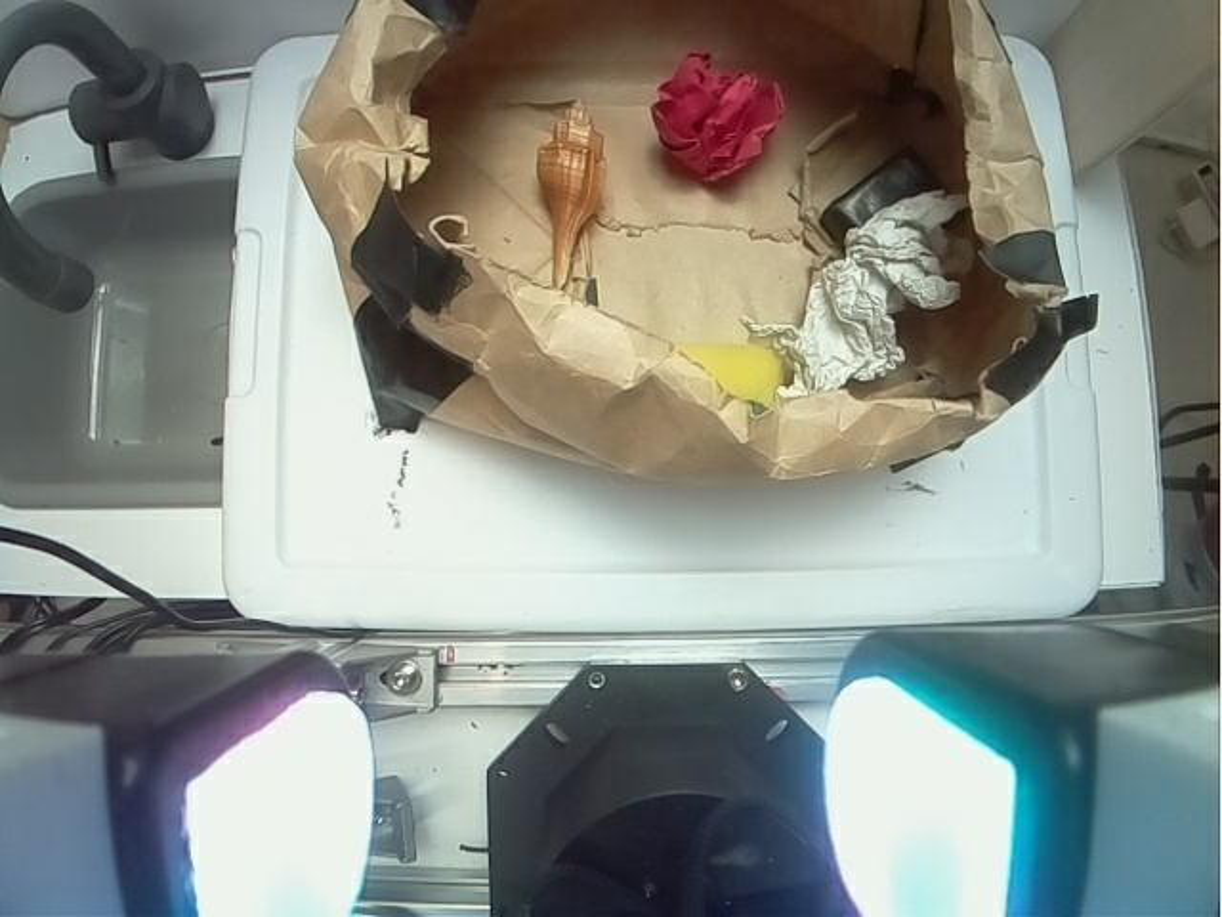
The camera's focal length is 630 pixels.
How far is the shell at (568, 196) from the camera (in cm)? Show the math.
Physical size ≈ 2.6 cm
Endpoints: (543, 199), (600, 193)
Apparent size = √((600 - 543)² + (199 - 193)²) = 57 px
Distance = focal length × physical size / apparent size = 630 × 2.6 / 57 = 28.7 cm
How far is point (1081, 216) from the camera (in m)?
0.306
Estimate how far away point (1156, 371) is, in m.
0.300
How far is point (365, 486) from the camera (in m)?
0.298
